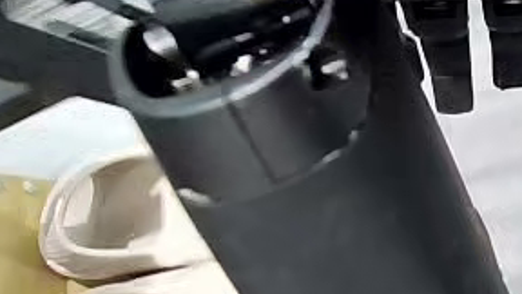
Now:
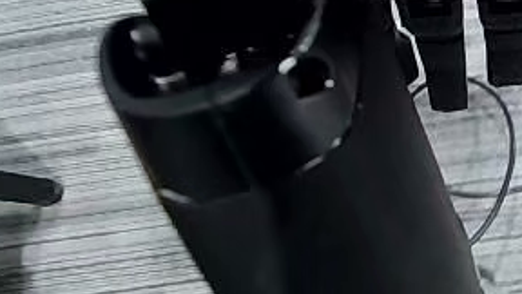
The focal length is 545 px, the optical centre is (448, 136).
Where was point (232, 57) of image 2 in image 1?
on the gripper
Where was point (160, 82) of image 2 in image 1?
on the gripper
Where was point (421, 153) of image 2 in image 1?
on the gripper
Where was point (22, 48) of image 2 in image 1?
hidden
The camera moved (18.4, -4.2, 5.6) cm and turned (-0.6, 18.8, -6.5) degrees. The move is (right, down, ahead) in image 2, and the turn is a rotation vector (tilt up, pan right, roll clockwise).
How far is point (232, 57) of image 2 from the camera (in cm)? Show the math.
In image 1: it moves with the camera, so can't triangulate
Depth ≈ 6.2 cm
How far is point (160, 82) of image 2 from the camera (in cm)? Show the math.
In image 1: it moves with the camera, so can't triangulate
Depth ≈ 6.4 cm
